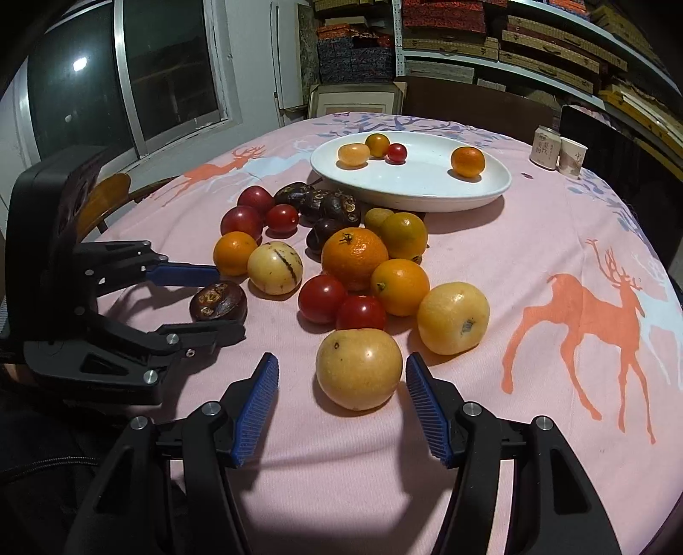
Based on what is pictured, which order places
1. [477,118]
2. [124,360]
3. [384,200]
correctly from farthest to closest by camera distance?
[477,118]
[384,200]
[124,360]

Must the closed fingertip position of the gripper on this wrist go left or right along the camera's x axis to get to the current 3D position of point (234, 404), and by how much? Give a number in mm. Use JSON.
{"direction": "left", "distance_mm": 39}

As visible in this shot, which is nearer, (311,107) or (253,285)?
(253,285)

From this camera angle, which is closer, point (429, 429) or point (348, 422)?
point (429, 429)

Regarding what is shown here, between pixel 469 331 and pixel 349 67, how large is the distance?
187.1 centimetres

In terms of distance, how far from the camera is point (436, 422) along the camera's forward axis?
0.076 meters

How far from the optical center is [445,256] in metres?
0.208

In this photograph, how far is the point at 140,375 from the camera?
0.088 m

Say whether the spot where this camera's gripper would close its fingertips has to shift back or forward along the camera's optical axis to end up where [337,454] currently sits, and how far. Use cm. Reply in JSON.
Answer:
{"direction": "back", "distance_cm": 2.2}

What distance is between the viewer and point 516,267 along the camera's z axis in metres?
0.190

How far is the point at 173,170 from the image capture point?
1033 mm

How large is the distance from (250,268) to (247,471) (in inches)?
5.12

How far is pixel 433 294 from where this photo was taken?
13.9cm

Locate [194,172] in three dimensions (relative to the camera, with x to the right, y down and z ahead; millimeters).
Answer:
(-279, -223, 400)

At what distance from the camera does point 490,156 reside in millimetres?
301

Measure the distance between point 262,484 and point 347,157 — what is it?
0.352 meters

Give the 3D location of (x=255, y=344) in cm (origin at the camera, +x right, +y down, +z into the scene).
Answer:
(-5.6, 3.3, 15.7)

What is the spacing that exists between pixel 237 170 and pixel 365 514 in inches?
18.46

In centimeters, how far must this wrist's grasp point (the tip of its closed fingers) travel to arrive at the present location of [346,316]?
2.6

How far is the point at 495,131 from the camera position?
3.338ft

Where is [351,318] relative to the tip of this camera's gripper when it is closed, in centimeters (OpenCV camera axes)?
(0.3, -2.2, 1.0)

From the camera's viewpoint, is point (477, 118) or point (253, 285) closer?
point (253, 285)

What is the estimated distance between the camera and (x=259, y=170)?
0.370 m

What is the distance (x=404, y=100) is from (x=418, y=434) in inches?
63.11

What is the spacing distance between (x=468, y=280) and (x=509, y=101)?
1.403 metres

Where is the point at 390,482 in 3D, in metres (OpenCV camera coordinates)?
(0.021, 0.086, 0.095)

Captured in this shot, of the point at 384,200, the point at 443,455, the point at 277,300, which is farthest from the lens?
the point at 384,200
